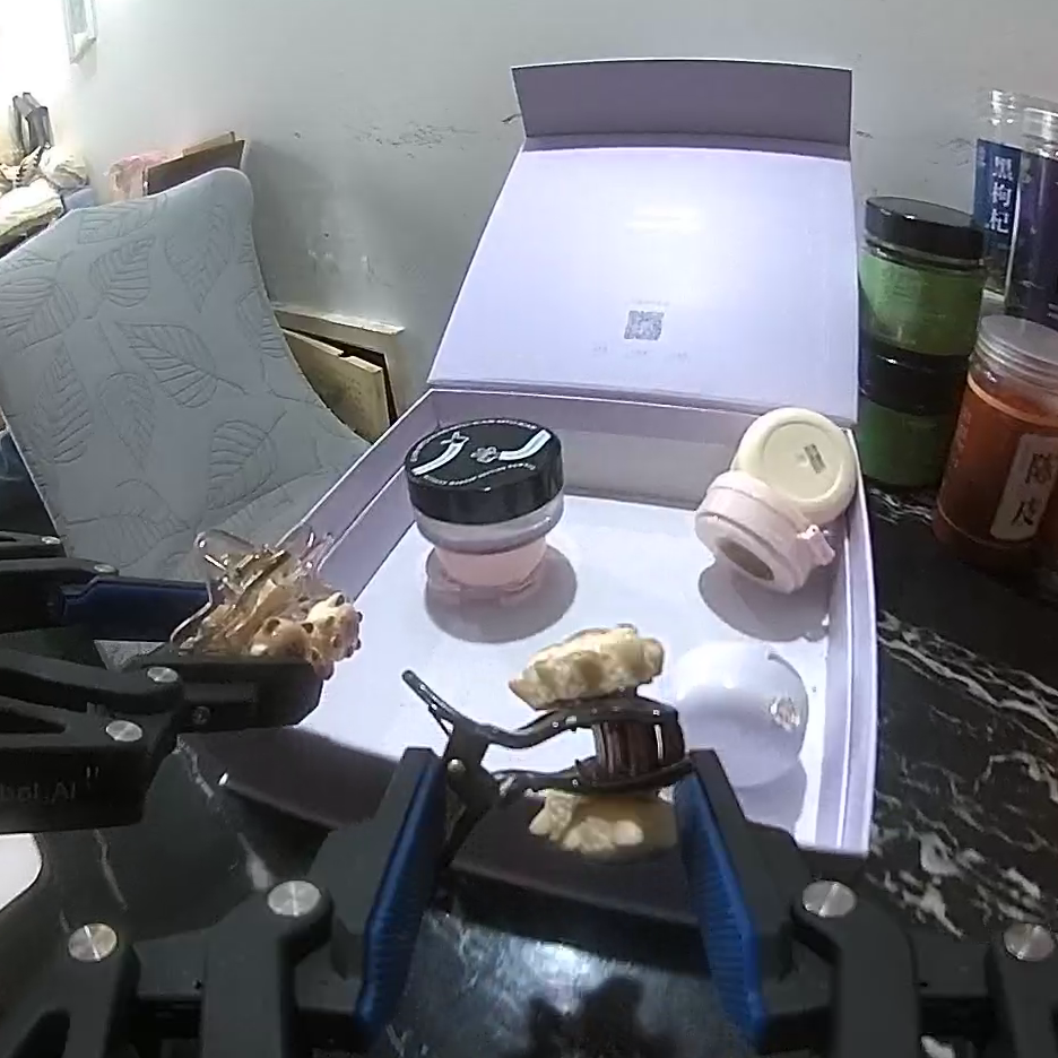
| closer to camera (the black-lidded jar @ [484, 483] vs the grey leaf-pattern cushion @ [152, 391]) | the black-lidded jar |
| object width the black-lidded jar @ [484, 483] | 63 millimeters |
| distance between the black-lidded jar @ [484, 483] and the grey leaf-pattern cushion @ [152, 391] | 694 millimeters |
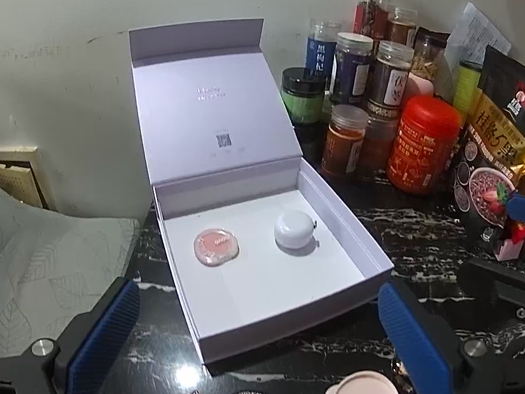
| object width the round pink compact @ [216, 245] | 56 millimeters |
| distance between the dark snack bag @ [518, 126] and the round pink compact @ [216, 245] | 468 millimeters |
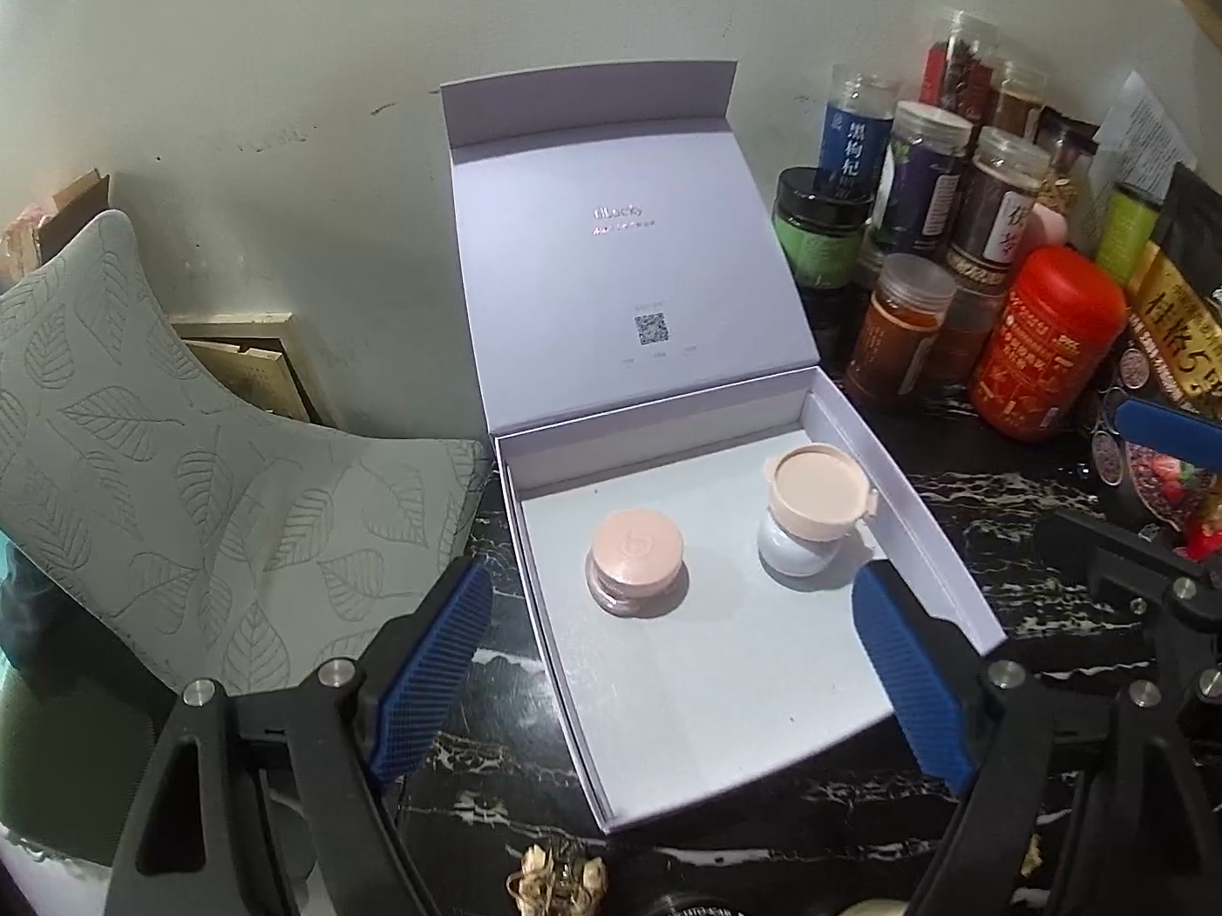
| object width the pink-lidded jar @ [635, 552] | 54 millimeters |
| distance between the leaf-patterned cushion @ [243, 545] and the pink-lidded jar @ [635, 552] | 631 millimeters |
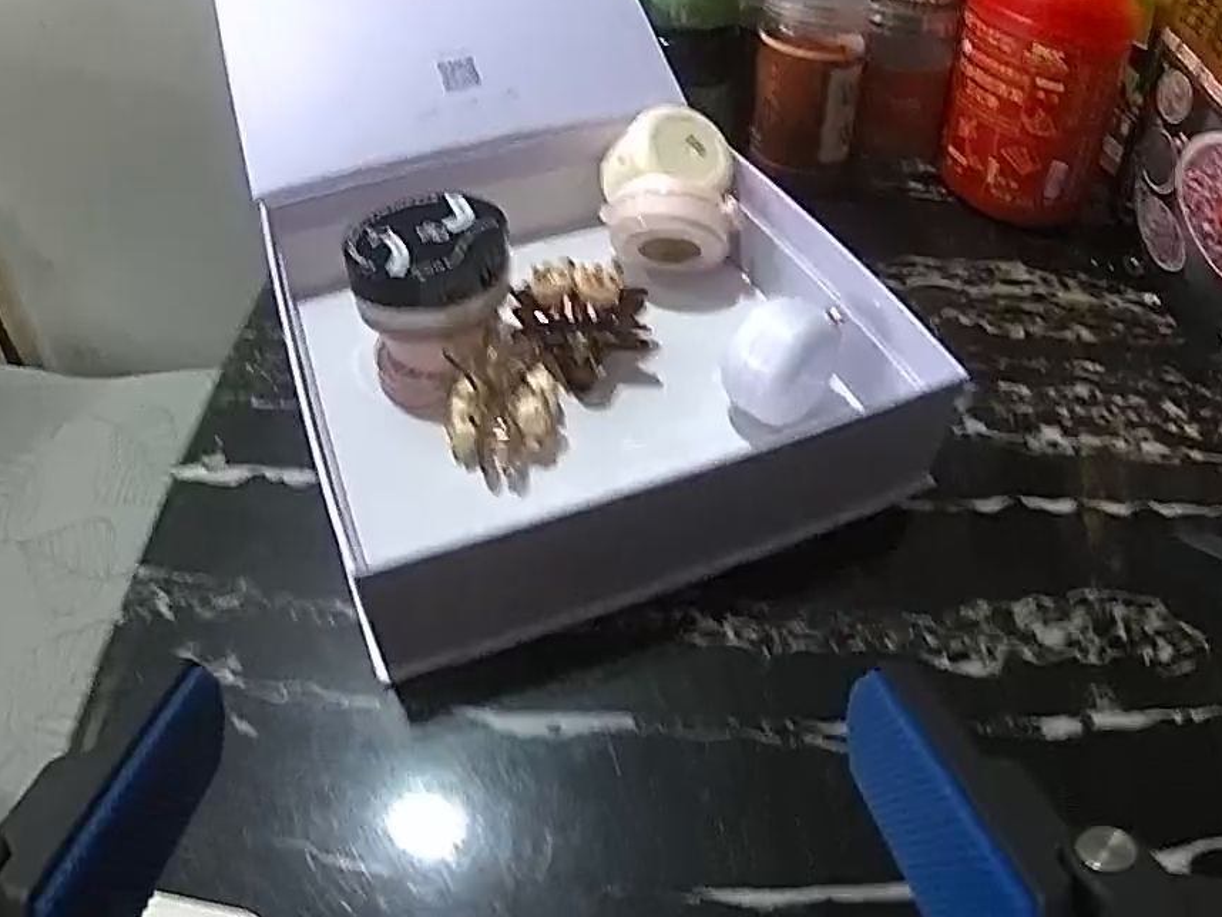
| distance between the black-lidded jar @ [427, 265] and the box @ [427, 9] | 189 millimeters |
